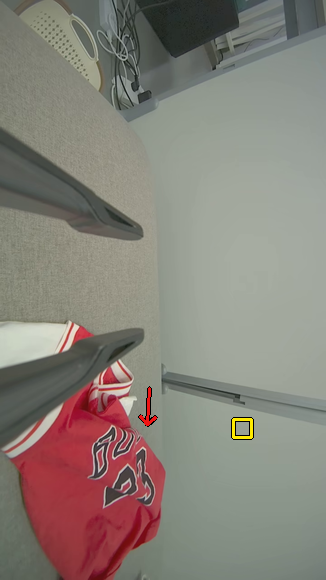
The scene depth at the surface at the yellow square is 67.9 cm.
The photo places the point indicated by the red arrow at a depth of 42.9 cm.
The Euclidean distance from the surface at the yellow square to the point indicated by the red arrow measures 41.9 cm.
